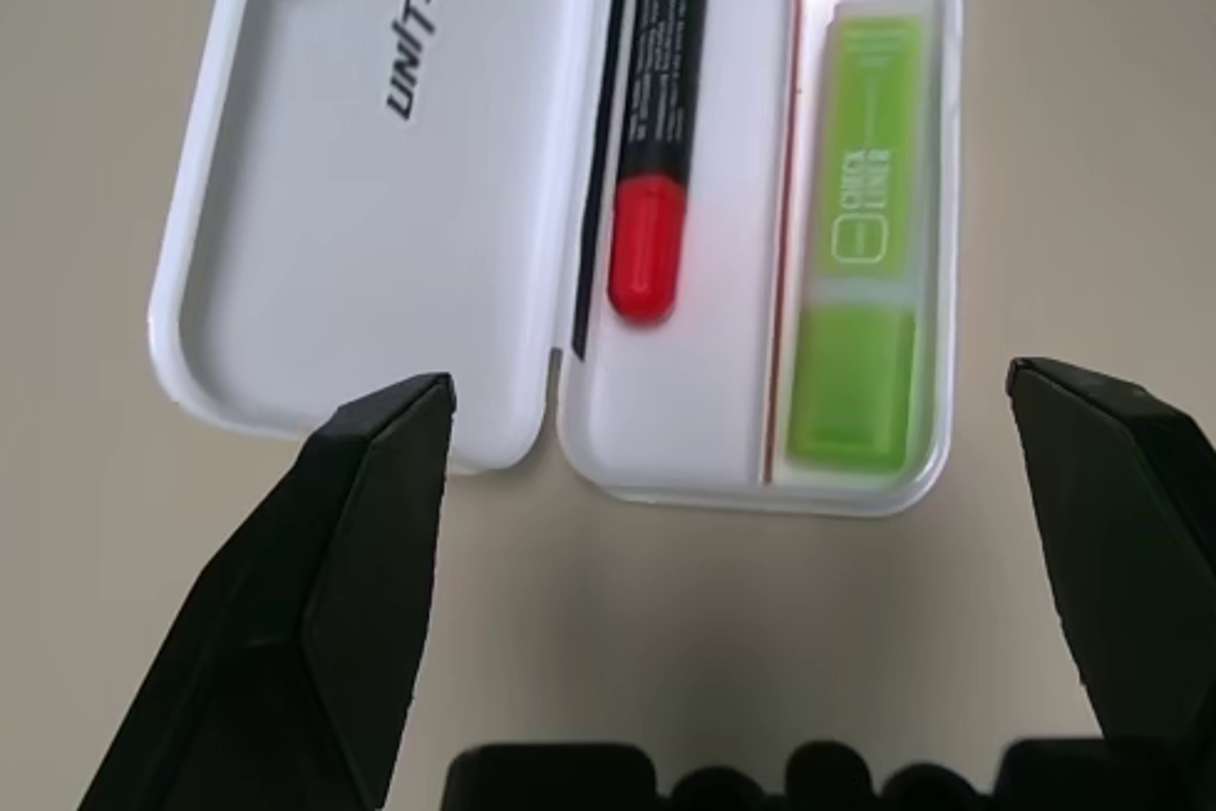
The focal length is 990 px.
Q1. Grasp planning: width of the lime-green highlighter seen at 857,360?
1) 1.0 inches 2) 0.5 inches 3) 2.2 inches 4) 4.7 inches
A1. 1

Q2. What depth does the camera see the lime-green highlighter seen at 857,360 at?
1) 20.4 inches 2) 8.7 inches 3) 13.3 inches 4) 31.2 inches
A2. 2

